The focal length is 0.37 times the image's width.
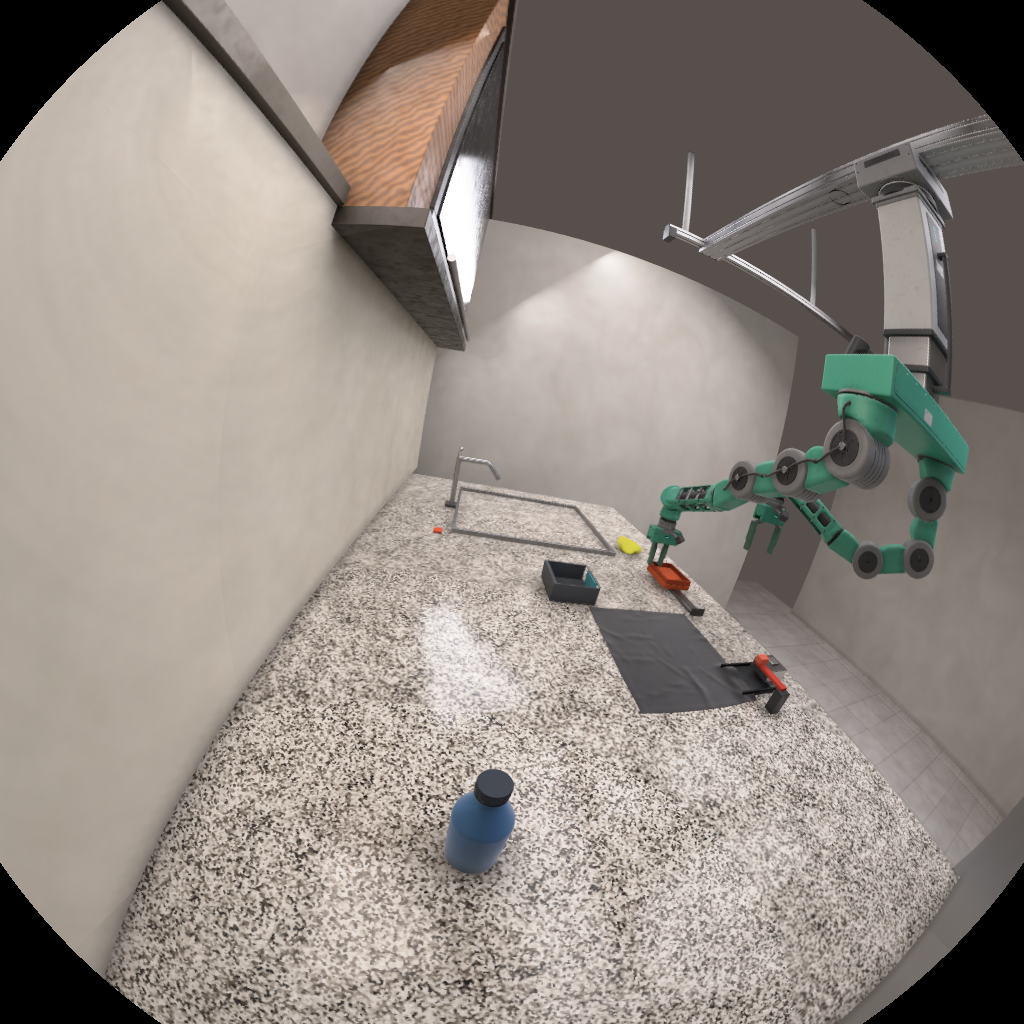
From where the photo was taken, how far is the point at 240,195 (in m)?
0.217

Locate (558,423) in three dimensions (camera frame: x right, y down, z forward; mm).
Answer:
(305, -581, 2396)

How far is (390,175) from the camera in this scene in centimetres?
41.6

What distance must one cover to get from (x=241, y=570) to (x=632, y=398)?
8.030 ft

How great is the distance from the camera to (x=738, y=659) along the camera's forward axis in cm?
79.3

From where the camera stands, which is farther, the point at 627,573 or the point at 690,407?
the point at 690,407

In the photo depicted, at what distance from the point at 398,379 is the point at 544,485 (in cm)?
144.7

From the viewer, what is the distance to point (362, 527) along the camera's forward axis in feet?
3.708

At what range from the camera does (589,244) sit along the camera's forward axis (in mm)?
2036

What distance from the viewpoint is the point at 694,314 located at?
87.47 inches

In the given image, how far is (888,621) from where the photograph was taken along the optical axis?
203.8 centimetres

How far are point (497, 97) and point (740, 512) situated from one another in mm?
3128

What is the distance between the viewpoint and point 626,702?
617mm

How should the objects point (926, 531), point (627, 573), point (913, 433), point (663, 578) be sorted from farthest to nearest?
1. point (627, 573)
2. point (663, 578)
3. point (926, 531)
4. point (913, 433)

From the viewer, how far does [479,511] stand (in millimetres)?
1596

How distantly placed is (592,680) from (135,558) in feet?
2.417

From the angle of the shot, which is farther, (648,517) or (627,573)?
(648,517)

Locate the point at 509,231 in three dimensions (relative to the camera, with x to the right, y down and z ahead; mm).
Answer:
(-16, -1841, 1976)

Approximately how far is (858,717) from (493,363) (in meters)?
3.724

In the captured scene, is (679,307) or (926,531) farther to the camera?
(679,307)

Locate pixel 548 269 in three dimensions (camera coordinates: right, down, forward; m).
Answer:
(0.238, -1.581, 2.079)

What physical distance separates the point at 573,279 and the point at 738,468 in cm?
192.7

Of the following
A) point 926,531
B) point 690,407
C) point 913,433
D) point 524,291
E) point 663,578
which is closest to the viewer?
point 913,433
